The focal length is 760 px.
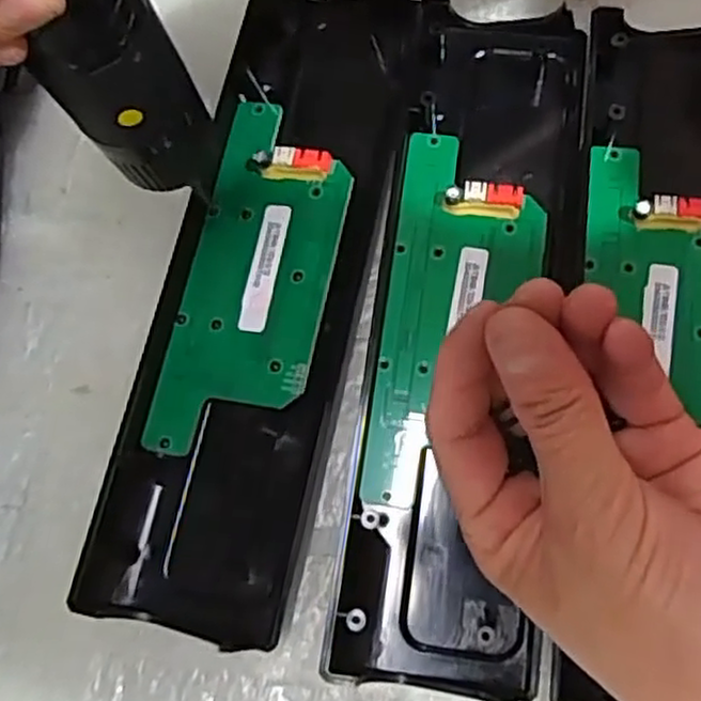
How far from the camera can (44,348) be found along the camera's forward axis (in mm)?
300

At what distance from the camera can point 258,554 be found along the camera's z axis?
0.874 ft

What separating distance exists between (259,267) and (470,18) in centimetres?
14.0

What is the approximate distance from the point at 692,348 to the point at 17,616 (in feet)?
0.83

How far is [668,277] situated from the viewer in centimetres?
26.1

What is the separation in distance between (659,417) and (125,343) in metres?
0.19

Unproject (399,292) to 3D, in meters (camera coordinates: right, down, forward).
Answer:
(0.019, -0.022, 0.275)

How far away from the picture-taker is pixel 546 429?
170 mm

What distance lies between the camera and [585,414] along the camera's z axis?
168 mm

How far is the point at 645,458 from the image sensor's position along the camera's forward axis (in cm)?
19.6

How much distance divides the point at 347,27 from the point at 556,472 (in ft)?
0.71

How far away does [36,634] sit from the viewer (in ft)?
0.91

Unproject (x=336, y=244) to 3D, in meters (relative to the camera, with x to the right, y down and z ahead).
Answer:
(-0.004, -0.040, 0.277)

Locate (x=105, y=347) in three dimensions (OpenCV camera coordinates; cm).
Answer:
(-9.1, -0.2, 29.5)

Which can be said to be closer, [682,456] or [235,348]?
[682,456]

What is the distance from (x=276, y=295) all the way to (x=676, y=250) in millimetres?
147

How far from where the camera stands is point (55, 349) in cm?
29.9

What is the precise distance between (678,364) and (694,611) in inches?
4.67

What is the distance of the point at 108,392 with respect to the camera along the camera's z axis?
29.0 centimetres
